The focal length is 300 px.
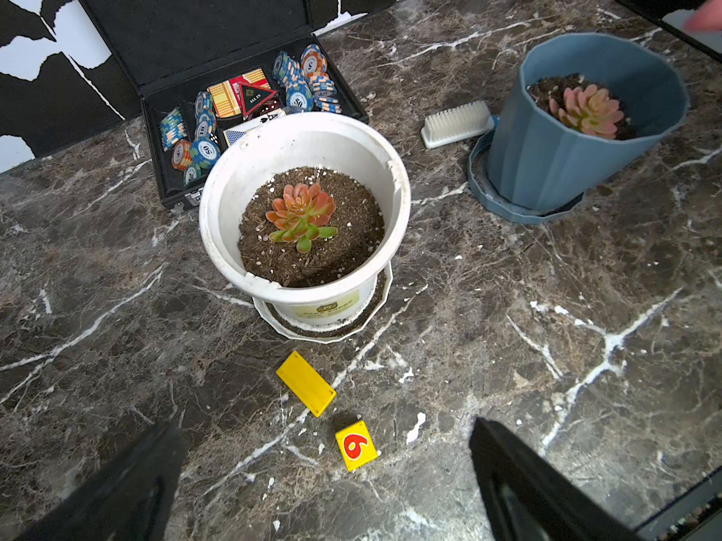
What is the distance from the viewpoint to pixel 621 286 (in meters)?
0.364

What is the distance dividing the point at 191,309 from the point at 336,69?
1.238 feet

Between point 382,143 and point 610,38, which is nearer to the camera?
point 382,143

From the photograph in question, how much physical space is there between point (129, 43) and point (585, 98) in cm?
55.3

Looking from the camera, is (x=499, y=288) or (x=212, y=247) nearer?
(x=212, y=247)

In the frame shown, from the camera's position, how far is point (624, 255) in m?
0.378

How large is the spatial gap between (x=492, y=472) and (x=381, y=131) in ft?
1.394

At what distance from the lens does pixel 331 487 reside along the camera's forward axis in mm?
284

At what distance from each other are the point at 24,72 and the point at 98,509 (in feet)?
1.943

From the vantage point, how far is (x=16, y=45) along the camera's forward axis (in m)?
0.336

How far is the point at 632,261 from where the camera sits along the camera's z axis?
14.76 inches

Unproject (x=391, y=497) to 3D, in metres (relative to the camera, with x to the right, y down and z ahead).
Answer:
(0.026, 0.191, 0.283)

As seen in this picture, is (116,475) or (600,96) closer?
(116,475)

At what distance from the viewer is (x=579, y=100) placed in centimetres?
31.8

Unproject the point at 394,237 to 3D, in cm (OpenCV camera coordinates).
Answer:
(2.2, -2.2, 21.6)

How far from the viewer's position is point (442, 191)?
0.405 metres

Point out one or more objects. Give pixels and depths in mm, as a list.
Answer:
- pink succulent [588,109]: 316 mm
- orange-green succulent [302,217]: 253 mm
- blue pot [557,154]: 298 mm
- flat yellow block [306,384]: 301 mm
- white brush [457,122]: 408 mm
- white pot [227,197]: 246 mm

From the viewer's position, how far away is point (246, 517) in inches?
10.66
